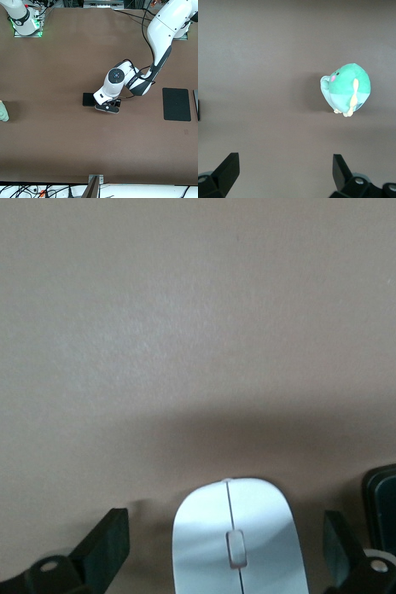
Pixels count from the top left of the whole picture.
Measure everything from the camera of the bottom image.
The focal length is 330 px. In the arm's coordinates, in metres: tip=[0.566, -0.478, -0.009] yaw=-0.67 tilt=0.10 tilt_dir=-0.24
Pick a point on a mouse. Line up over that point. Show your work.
Mouse: pixel (237, 544)
Spot straight below the gripper: (227, 517)
Gap right in the picture ≈ 0.005 m
Gap up in the picture ≈ -0.008 m
Picture right, in the arm's axes = (cos(yaw), sin(yaw)) = (cos(-0.67), sin(-0.67)) = (0.784, -0.621)
Picture up, in the arm's axes = (-sin(yaw), cos(yaw)) = (0.621, 0.784)
Move = gap right × picture right + gap up × picture up = 0.005 × (0.784, -0.621) + (-0.008) × (0.621, 0.784) = (-0.001, -0.009) m
Target = tip + move = (0.566, -0.478) + (-0.001, -0.009) = (0.565, -0.487) m
Distance to move = √((-0.001)² + (-0.009)²) = 0.009 m
Lined up to begin with (within 0.02 m)? 0.009 < 0.02, so yes
